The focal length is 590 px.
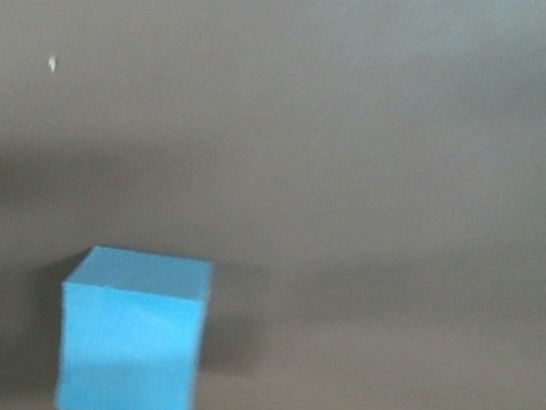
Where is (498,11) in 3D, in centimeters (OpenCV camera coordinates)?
(9.6, -8.3, 27.7)

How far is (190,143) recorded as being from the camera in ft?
0.916

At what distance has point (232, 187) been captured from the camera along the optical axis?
285 millimetres

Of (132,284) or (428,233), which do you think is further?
(428,233)

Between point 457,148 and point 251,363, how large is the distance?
146mm

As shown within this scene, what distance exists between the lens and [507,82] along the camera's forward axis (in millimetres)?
284

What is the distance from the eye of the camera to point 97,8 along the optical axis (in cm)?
26.4

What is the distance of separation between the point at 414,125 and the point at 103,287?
0.524 ft

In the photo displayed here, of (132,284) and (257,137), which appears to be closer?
(132,284)

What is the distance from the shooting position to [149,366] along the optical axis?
0.227 m

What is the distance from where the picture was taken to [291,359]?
1.008ft

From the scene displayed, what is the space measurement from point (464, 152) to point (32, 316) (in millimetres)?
228

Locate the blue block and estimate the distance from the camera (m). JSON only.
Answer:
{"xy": [132, 336], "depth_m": 0.225}

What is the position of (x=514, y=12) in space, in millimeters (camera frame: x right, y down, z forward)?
(103, -82, 278)

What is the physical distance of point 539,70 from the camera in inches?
11.19

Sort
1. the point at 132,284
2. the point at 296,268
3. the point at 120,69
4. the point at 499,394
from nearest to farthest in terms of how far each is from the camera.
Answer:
the point at 132,284 → the point at 120,69 → the point at 296,268 → the point at 499,394

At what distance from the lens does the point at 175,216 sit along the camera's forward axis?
0.939 ft

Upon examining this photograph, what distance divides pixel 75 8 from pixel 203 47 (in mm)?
60
